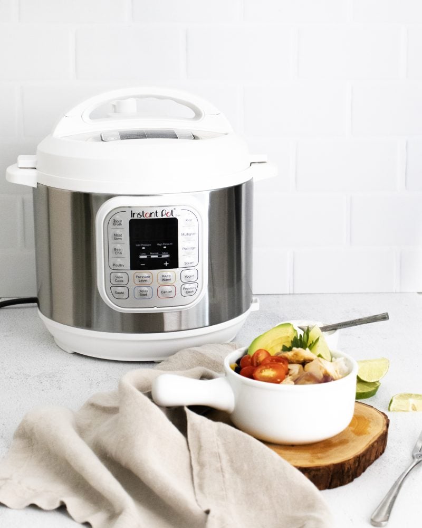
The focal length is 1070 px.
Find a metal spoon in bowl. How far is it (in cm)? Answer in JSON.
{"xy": [352, 322], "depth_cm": 124.7}
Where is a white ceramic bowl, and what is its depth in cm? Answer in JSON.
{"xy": [269, 402], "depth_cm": 107.0}
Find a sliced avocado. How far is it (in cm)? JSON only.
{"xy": [274, 339], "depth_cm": 115.1}
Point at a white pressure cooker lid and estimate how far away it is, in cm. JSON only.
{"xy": [140, 148], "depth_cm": 127.1}
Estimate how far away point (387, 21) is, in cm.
160.5
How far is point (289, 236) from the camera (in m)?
1.680
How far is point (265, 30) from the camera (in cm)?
159.0
